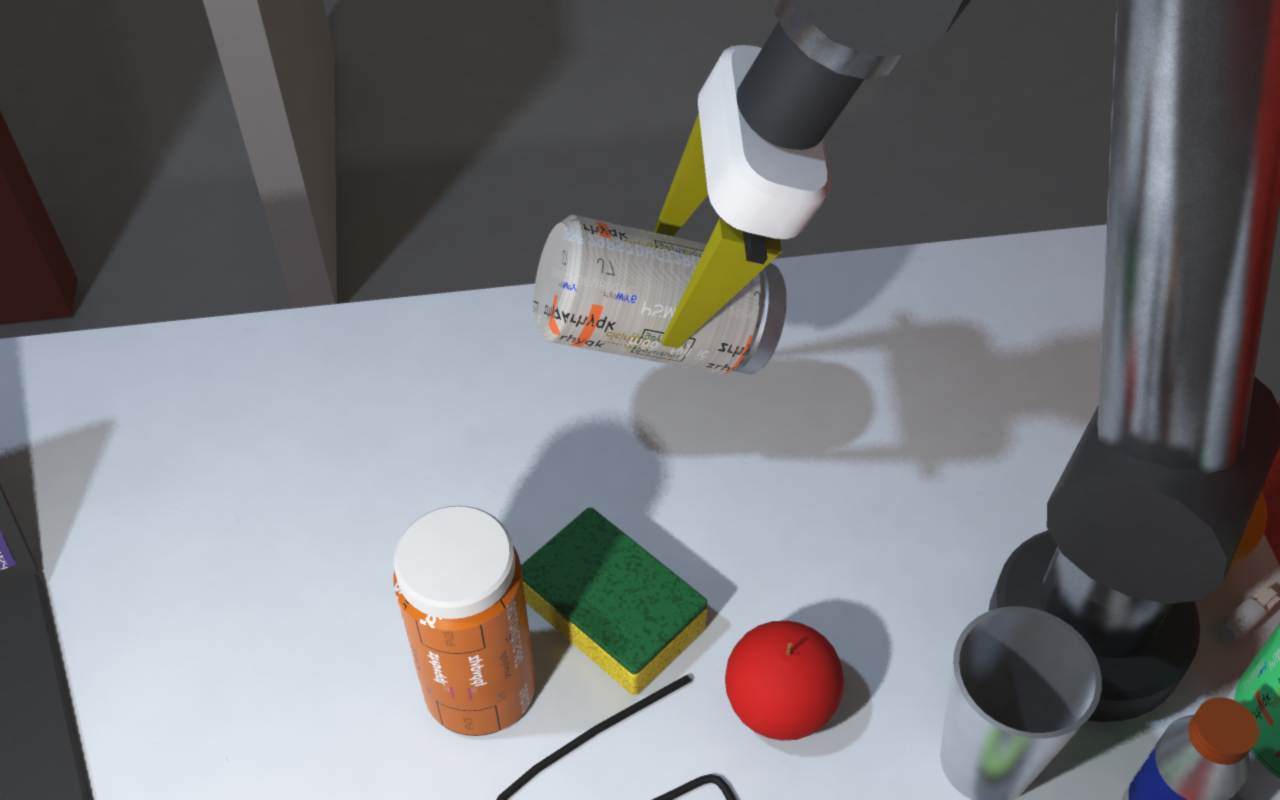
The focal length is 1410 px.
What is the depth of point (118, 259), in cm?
200.5
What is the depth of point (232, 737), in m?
0.814
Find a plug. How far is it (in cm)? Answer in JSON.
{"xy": [1249, 614], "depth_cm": 84.7}
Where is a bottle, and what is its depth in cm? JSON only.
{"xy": [1199, 755], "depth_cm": 70.2}
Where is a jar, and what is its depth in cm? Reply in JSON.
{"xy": [641, 298], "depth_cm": 80.5}
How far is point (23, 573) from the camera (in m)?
0.866
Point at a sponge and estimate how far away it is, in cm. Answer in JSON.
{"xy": [613, 600], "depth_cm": 83.1}
